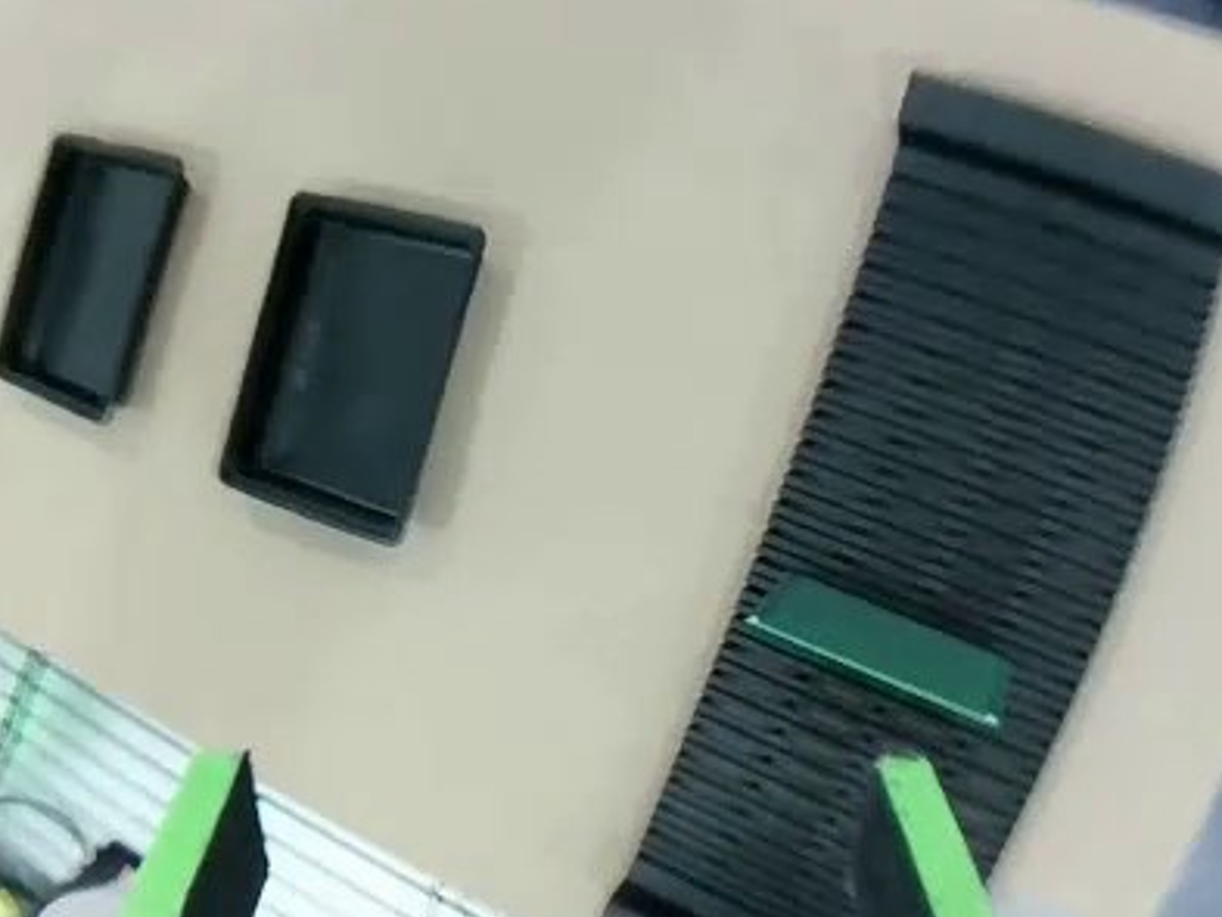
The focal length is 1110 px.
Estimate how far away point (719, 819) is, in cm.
56.4
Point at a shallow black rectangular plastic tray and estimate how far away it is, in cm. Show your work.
Position in the image: (368, 281)
Edge pixels: (306, 514), (392, 209)
Span in the image = sqrt((392 - 306)^2 + (514 - 209)^2) = 317 px
Real span: about 18.9 cm
Depth = focal length * real span / span in the image = 1110 * 18.9 / 317 = 66.2 cm
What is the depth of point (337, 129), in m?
0.68
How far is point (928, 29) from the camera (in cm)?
54.4
